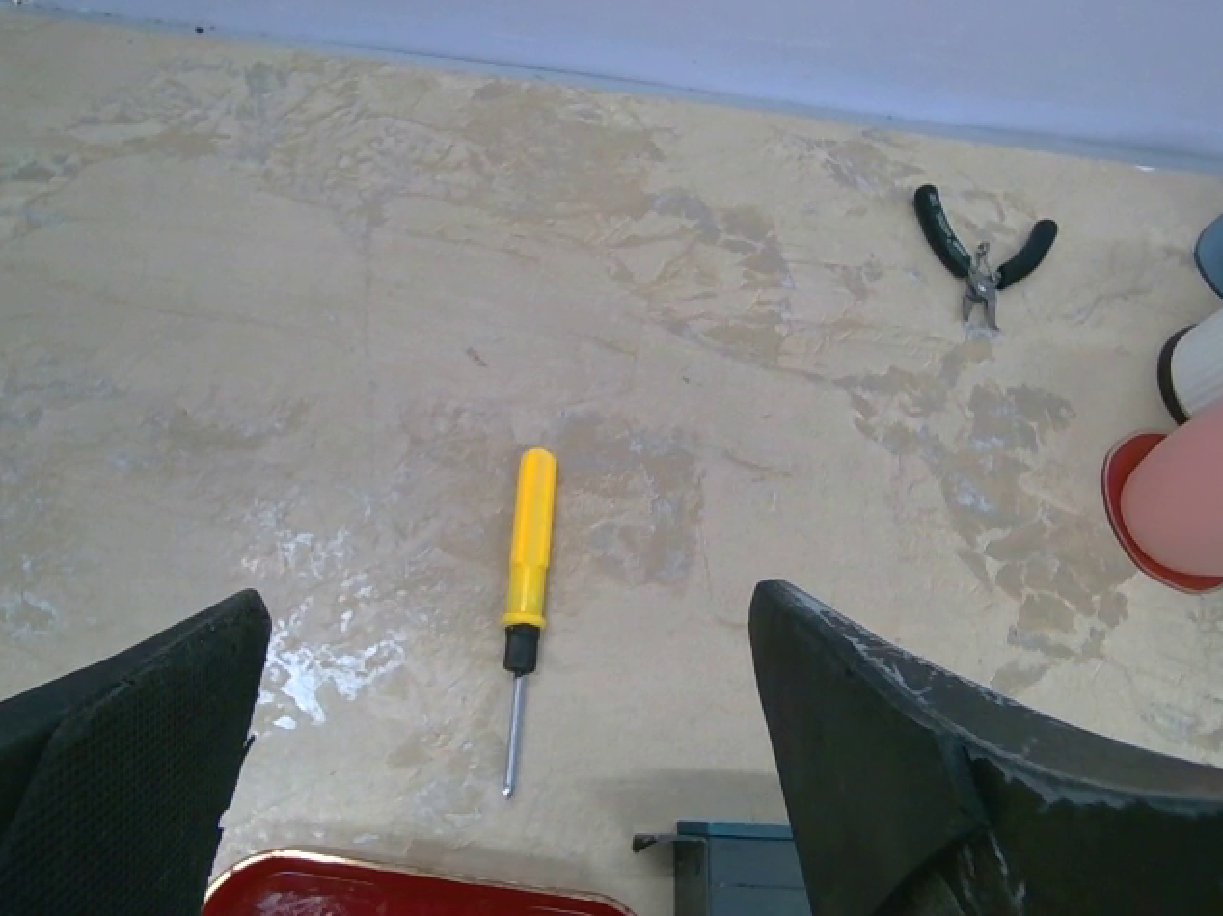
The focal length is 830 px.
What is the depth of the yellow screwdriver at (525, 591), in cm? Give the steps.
Physical span ~ 14.6 cm
Opposite edges: (509, 795), (537, 447)
Span in pixels = sqrt((537 - 509)**2 + (795 - 447)**2) = 349 px
Depth = focal length * physical span / span in pixels = 830 * 14.6 / 349 = 34.7 cm
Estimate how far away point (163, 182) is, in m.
0.421
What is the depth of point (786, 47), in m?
0.486
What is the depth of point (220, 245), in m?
0.411
